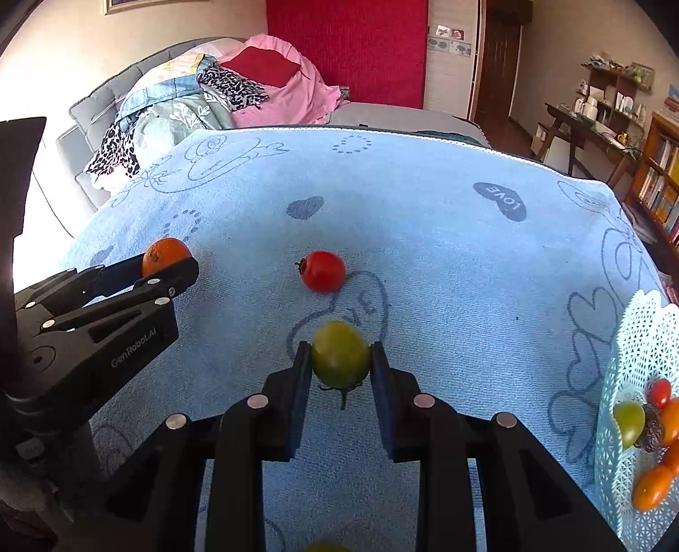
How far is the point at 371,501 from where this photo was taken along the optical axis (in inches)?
4.02

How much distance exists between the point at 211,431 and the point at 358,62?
3.13 m

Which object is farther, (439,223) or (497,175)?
(497,175)

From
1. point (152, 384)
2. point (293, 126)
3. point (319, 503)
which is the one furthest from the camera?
point (293, 126)

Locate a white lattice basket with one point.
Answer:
(642, 338)

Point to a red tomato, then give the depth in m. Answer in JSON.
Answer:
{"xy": [322, 270], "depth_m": 0.175}

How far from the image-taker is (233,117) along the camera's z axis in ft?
2.89

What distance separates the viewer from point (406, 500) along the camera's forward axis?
10.1 cm

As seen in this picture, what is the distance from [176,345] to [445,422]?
171 millimetres

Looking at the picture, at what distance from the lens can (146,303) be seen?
0.310ft

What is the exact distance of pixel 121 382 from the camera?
0.228ft

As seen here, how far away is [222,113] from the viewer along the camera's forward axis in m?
0.83

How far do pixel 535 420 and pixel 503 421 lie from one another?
104 millimetres

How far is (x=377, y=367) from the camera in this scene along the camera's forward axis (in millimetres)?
96

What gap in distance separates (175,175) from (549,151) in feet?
9.47

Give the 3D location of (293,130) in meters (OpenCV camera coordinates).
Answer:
(-0.074, -0.237, 0.395)

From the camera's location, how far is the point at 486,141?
1.40 meters

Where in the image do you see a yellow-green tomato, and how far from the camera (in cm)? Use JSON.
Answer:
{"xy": [340, 364], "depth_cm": 10.6}

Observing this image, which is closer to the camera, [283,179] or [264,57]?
[283,179]

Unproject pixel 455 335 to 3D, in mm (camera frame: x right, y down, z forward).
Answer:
(76, 38, 163)
